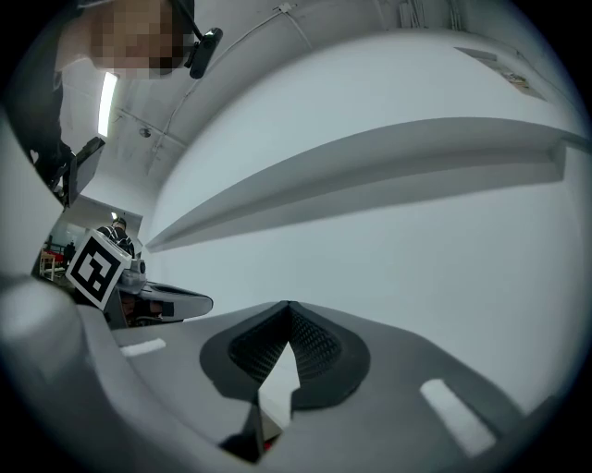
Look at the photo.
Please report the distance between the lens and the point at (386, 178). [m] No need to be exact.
It's roughly 0.41 metres from the lens.
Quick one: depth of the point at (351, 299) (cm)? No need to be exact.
It's 38 centimetres away.
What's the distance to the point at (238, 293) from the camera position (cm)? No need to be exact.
The depth is 61 centimetres.
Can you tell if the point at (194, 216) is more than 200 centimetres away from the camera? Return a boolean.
false
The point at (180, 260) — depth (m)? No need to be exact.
The camera is 1.07 metres from the point at (180, 260).
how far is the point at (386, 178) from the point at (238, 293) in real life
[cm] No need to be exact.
Best guess: 77 centimetres.
